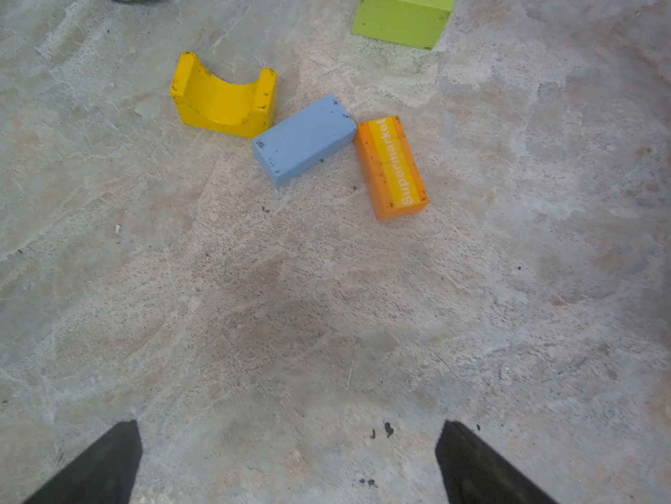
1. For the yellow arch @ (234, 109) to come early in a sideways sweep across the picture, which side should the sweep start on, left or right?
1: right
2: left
2
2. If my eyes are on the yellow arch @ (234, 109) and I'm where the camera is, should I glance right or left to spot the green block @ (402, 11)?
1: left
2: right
2
